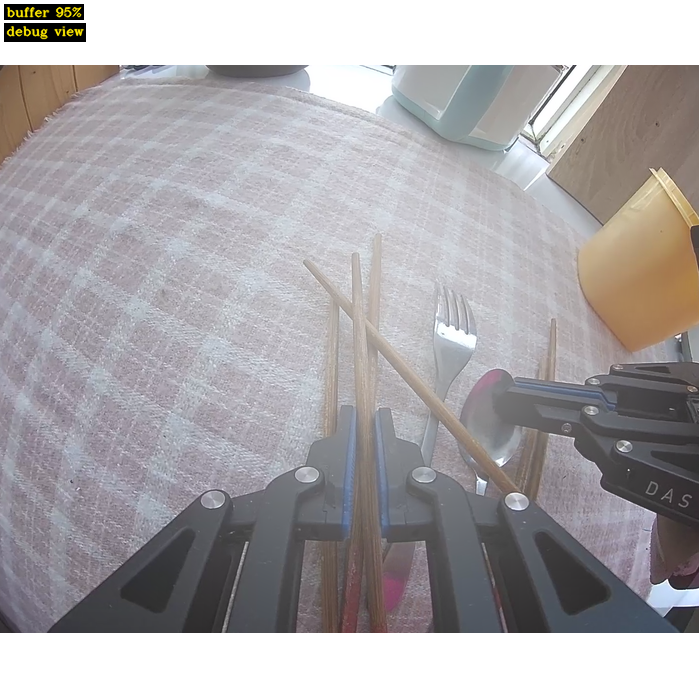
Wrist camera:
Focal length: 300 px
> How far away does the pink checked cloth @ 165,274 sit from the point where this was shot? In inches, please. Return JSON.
{"estimate_in": 5.1}
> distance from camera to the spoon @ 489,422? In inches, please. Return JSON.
{"estimate_in": 5.4}
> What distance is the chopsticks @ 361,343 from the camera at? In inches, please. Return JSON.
{"estimate_in": 5.3}
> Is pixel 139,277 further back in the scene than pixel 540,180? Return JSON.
{"estimate": false}
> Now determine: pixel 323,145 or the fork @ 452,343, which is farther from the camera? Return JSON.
{"estimate": "pixel 323,145"}
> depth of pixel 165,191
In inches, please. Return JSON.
{"estimate_in": 5.7}
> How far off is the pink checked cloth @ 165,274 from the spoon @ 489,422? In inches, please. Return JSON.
{"estimate_in": 7.0}
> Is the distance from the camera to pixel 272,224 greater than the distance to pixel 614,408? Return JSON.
{"estimate": true}
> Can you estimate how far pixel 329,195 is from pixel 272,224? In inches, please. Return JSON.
{"estimate_in": 1.7}
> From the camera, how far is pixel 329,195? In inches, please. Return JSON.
{"estimate_in": 6.8}
